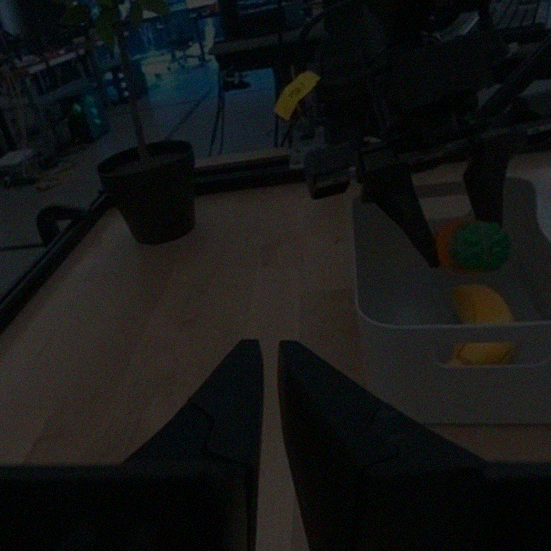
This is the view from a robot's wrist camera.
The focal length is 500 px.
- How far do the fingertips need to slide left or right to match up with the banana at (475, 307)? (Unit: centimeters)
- 15.6 centimetres right.
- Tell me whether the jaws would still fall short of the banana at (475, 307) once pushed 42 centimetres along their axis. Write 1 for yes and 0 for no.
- 0
